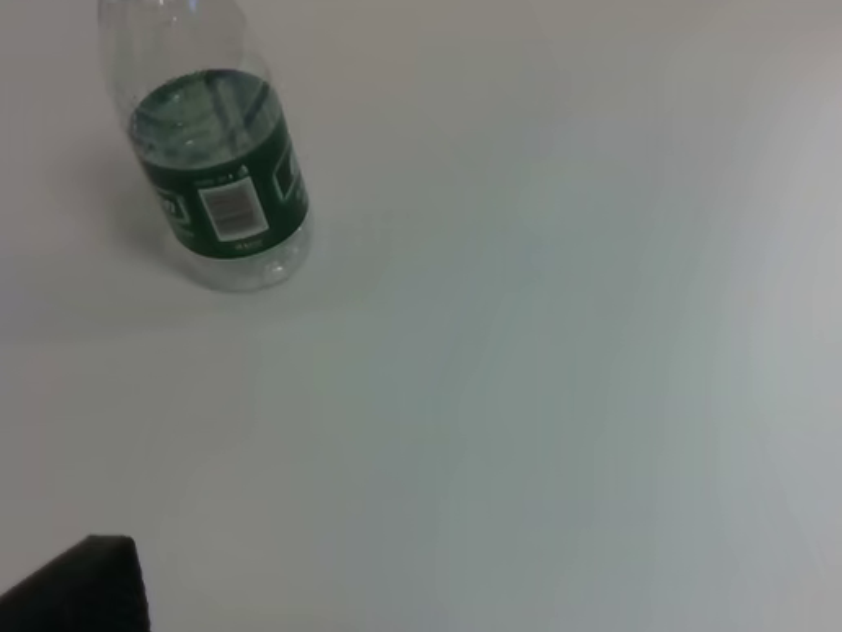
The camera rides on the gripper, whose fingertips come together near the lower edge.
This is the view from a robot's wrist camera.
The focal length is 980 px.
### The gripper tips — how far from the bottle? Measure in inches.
11.8

